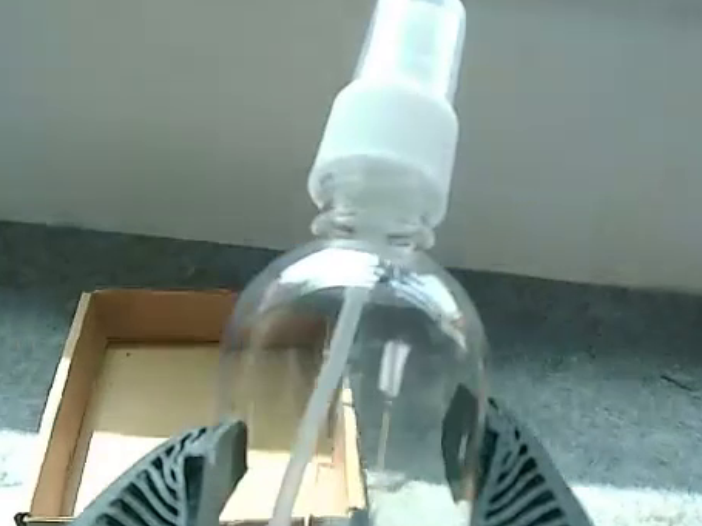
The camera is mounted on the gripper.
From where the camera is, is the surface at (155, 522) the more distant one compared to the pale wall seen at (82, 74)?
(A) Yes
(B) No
(B) No
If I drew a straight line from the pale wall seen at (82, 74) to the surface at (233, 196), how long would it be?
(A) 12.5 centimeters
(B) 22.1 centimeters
(A) 12.5 centimeters
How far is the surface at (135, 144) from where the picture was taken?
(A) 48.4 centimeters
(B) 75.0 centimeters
(A) 48.4 centimeters
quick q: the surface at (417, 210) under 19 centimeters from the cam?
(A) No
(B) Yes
(B) Yes
